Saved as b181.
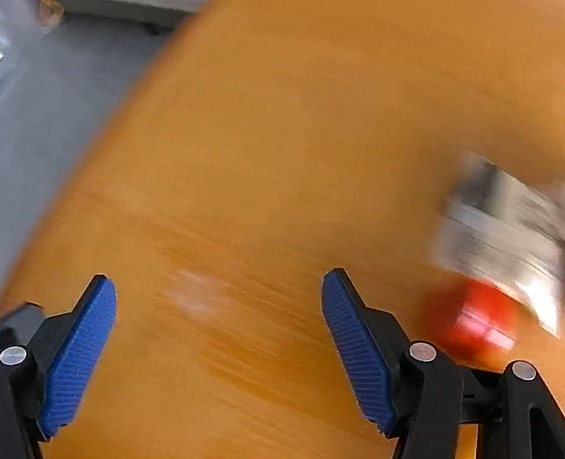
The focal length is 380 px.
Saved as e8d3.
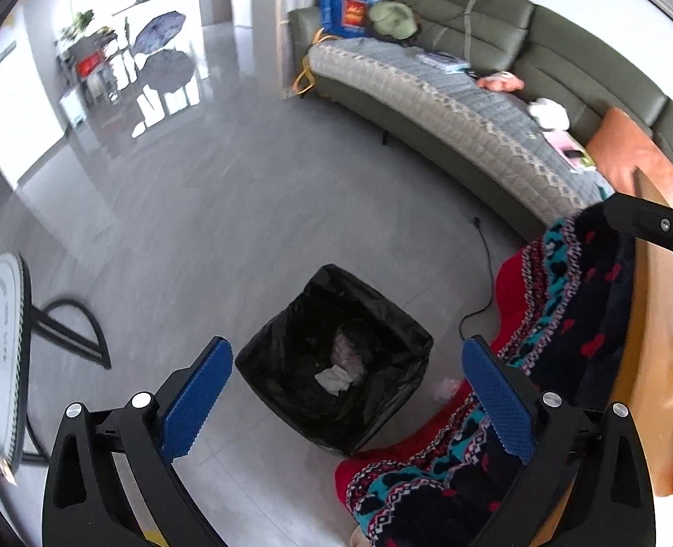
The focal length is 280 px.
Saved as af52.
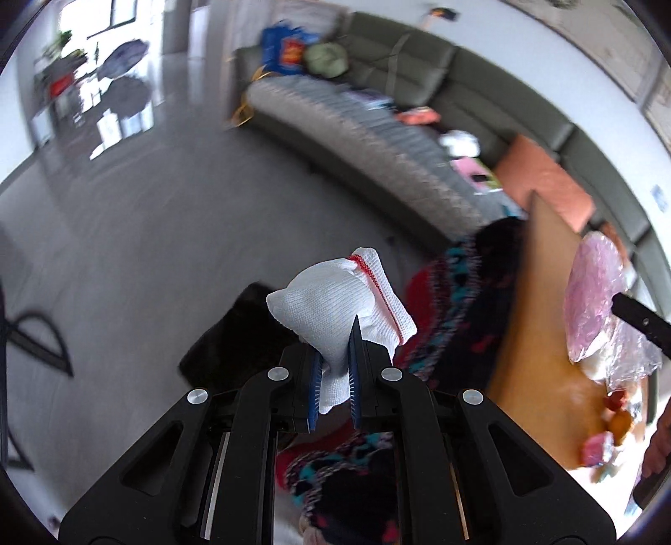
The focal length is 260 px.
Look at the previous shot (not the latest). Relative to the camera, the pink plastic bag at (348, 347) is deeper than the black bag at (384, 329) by 0.12 m.
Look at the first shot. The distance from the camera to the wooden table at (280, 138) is 0.25 m.
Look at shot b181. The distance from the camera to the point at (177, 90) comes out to 0.27 m.
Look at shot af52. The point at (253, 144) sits 1.41 m from the camera.
